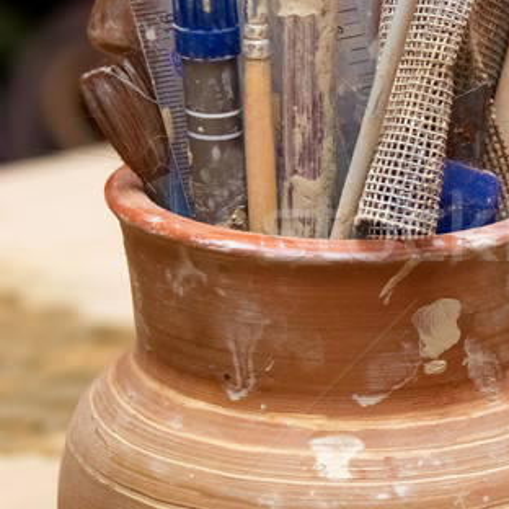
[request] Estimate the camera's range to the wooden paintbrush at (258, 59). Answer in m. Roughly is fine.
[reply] About 0.38m.
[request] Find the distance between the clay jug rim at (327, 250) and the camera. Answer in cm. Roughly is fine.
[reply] About 37cm.
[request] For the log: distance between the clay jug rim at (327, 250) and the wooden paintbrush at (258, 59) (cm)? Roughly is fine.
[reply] About 4cm.
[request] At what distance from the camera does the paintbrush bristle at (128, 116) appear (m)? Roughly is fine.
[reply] About 0.39m.
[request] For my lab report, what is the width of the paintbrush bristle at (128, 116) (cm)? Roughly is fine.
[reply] About 1cm.
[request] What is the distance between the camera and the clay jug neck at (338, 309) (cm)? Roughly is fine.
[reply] About 37cm.
